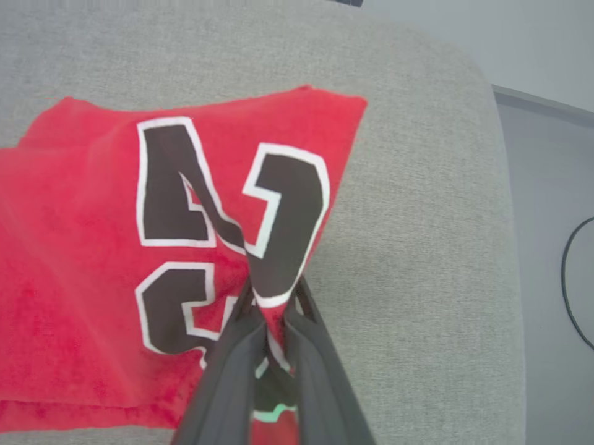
How far is the point at (145, 385) from where the picture was taken?
[A] 0.04m [B] 0.08m [C] 0.02m [D] 0.15m
=> D
Which one is closer to the lens, the point at (499, 238) or the garment seen at (49, 259), in this image?
[A] the point at (499, 238) [B] the garment seen at (49, 259)
=> B
The point at (476, 29) — depth?
[A] 0.07m [B] 0.14m [C] 0.29m [D] 0.59m
=> D
From this vantage point, how far off is the point at (553, 120)?
[A] 1.59m [B] 0.74m
=> B
